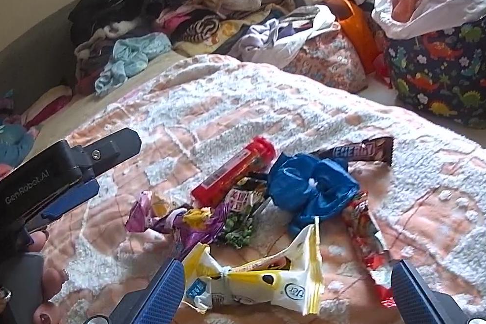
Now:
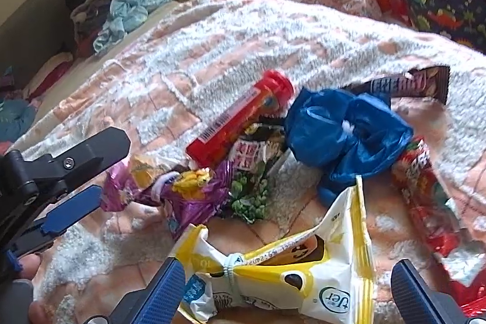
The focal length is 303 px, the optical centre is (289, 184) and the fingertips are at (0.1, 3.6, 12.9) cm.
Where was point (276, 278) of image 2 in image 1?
[256, 278]
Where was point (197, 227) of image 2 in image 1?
[202, 245]
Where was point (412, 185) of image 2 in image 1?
[355, 224]
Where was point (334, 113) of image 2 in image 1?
[303, 173]
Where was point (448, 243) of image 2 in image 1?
[377, 262]
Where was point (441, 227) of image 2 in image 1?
[372, 251]
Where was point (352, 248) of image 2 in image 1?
[308, 262]
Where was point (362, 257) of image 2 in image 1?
[315, 269]
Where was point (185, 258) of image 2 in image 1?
[191, 267]
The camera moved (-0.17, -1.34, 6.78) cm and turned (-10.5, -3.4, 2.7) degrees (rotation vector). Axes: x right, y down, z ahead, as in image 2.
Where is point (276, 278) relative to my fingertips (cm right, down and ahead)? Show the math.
Same point in image 1: (256, 278)
Lens distortion: small
With the camera's turn undone = (256, 278) rotated by (10.5, 3.4, -2.7) degrees = (278, 220)
Shift in y = 220 - 278 = -58 px
Pixels from centre = 220 - 184 = 36 px
Depth = (focal length × move down - pixels from centre × move ahead) / shift = (303 × (-1.34) - 36 × 6.78) / (-58) = (-406.02 - 244.08) / (-58) = -650.1 / (-58) = 11.2 cm
Right of the camera = (x - centre x) × depth / focal length = (276 - 289) × 11.2 / 303 = -0.5 cm
Down from the camera = (y - centre y) × depth / focal length = (278 - 184) × 11.2 / 303 = 3.5 cm
From the fingertips = (right, down, depth) - fingertips = (-0.5, 3.5, 11.2) - (0.1, 3.6, 12.9) = (-0.6, -0.1, -1.7) cm
Between the fingers? yes
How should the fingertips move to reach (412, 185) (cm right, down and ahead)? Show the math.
Same point in image 1: (355, 224)
Lens distortion: too large to triangulate
Depth by eye ≈ 14.3 cm
Right of the camera ≈ 6.2 cm
Down from the camera ≈ 0.1 cm
From the fingertips = (right, down, depth) - fingertips = (6.2, 0.1, 14.3) - (0.1, 3.6, 12.9) = (6.1, -3.5, 1.4) cm
Between the fingers? no
